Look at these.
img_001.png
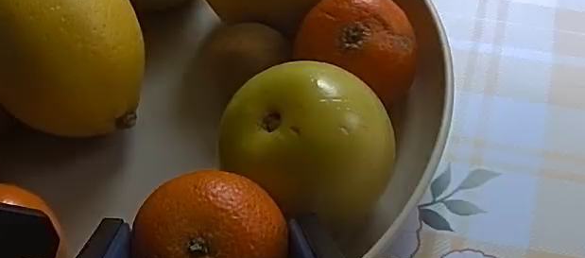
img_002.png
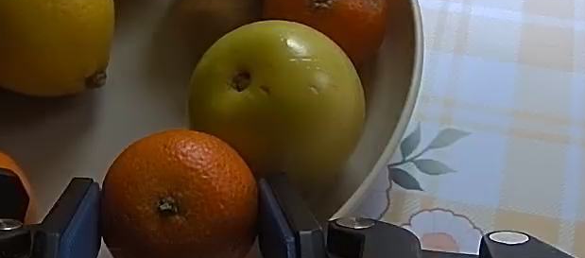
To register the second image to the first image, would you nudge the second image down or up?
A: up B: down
B
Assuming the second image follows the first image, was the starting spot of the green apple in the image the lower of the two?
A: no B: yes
B
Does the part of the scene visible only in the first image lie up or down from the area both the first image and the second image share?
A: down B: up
B
